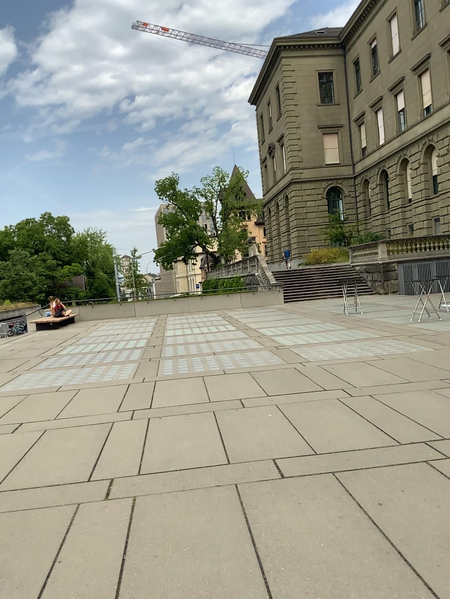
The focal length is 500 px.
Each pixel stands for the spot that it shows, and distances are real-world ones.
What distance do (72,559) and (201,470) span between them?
53.3 inches

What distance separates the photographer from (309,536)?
290 centimetres

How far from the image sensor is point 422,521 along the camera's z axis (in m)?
2.96

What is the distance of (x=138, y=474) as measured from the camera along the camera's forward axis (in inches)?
157

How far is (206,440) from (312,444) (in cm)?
102

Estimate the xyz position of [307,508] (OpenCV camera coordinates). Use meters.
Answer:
(0.53, 1.37, 3.24)

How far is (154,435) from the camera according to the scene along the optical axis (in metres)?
5.00

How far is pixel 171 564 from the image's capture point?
8.95 feet

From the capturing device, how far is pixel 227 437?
4758mm

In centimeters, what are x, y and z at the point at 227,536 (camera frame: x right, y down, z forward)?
(1, 142, 297)

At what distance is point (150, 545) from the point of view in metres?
2.93

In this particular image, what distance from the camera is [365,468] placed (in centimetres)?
380

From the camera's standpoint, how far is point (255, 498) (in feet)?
11.3

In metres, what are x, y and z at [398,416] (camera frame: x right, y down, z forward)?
(1.67, 1.15, 4.83)
